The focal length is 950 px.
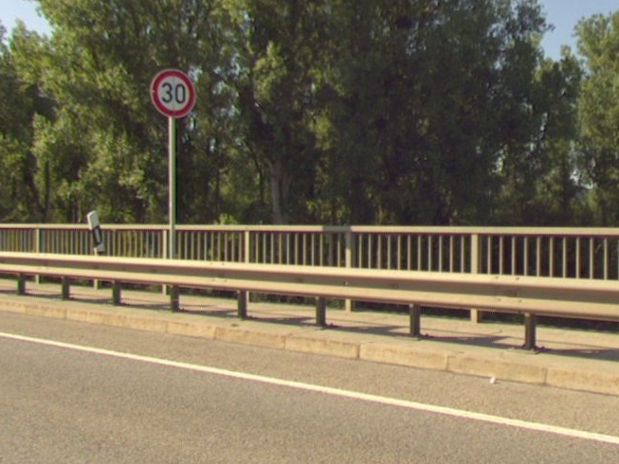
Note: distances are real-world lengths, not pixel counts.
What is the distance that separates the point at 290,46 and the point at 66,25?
742 inches

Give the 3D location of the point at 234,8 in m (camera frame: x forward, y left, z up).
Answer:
(66.33, 5.04, 15.22)

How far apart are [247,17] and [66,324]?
188 ft

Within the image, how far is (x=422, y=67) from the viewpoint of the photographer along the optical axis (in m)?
71.5

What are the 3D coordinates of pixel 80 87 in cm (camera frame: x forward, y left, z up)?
(7838, 1825, 1143)

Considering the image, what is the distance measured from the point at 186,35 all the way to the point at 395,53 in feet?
57.7

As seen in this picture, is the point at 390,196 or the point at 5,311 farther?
the point at 390,196

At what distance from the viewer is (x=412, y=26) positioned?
78.7 meters

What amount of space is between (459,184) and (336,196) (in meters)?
10.9

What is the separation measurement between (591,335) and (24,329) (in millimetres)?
7195

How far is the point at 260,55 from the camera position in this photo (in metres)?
71.9

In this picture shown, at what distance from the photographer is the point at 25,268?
1415 centimetres

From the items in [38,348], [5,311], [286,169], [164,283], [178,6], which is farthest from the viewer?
[178,6]

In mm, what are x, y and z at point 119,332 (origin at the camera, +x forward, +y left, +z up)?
(11607, 2211, -1154)

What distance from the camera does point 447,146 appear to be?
252ft

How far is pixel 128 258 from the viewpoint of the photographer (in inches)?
583

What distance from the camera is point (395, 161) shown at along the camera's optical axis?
7750 cm

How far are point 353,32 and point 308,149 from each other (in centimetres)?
942

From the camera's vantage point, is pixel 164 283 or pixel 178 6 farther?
pixel 178 6

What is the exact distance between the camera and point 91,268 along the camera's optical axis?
12870 millimetres

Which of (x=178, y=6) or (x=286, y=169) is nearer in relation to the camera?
(x=286, y=169)

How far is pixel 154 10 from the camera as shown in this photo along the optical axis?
73636mm

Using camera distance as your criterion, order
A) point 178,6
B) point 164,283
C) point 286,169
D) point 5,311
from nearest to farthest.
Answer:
1. point 164,283
2. point 5,311
3. point 286,169
4. point 178,6
